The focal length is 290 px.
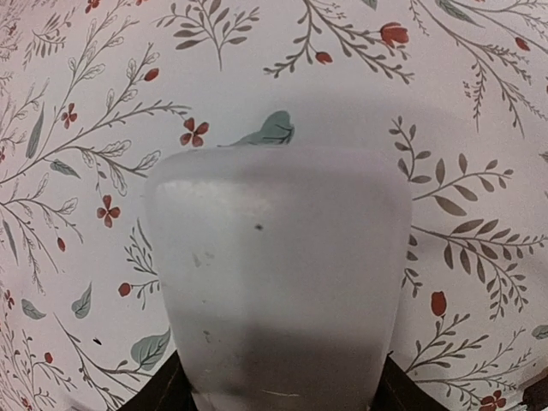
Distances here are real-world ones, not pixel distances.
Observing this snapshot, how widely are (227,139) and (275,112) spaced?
0.020 meters

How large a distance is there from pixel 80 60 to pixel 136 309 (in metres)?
0.138

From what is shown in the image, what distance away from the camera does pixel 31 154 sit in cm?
13.4

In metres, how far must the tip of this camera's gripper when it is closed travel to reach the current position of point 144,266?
0.065

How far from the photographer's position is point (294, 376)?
6.0 centimetres

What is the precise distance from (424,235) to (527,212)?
0.046 m

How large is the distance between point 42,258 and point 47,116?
3.25 inches

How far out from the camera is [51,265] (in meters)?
0.127

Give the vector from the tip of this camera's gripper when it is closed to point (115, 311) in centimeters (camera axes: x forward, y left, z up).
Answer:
(2.4, 7.6, 0.2)

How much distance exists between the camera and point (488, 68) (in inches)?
3.38

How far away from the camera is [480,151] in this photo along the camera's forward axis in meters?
0.087

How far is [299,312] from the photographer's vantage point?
0.054 meters

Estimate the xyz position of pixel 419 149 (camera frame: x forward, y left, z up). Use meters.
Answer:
(0.092, -0.050, 0.019)

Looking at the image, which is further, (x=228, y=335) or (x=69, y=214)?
(x=69, y=214)

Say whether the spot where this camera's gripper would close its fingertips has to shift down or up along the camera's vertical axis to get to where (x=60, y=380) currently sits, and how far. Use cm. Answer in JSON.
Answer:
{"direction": "down", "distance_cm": 6.2}

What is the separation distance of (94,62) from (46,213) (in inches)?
3.43

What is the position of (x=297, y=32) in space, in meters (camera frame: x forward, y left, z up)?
(0.102, -0.009, 0.067)

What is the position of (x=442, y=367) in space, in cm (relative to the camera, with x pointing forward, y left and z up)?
(8.8, -6.4, -6.3)

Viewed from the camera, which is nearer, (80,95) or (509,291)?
(509,291)

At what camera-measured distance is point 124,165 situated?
0.116 m

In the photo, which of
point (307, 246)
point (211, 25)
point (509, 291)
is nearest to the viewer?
point (307, 246)

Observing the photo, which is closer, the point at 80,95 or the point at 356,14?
the point at 356,14

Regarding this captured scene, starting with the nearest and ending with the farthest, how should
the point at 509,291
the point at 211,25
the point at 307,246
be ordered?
the point at 307,246, the point at 509,291, the point at 211,25

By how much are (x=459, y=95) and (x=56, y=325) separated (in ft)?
0.753

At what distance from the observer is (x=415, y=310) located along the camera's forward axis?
0.091 m

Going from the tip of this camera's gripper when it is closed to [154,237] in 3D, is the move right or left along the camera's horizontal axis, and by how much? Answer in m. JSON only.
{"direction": "left", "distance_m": 0.026}

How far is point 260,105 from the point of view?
0.104 meters
